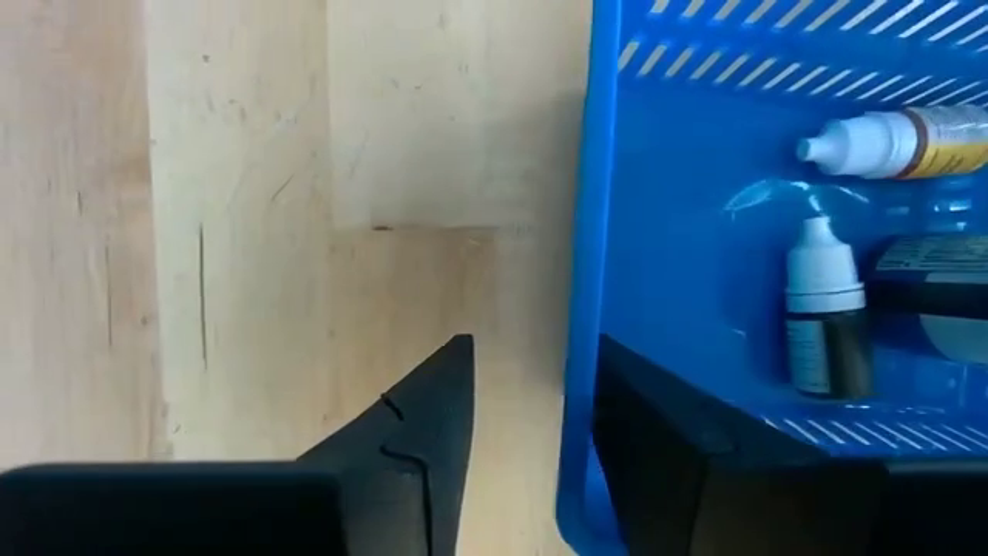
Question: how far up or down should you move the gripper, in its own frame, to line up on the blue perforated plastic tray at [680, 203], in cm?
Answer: up 2.6

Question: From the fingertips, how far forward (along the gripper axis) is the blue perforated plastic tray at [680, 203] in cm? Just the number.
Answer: 4.3

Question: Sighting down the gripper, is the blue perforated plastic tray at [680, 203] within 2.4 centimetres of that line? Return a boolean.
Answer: false

